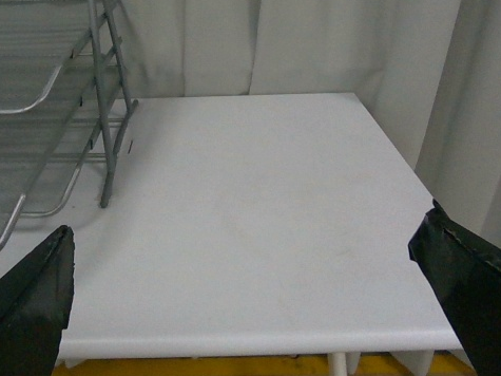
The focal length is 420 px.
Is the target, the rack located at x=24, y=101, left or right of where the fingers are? Left, I think.
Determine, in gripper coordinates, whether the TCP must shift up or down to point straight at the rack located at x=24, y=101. It's down in the gripper's frame.
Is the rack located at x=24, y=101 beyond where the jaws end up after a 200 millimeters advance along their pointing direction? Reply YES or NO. YES
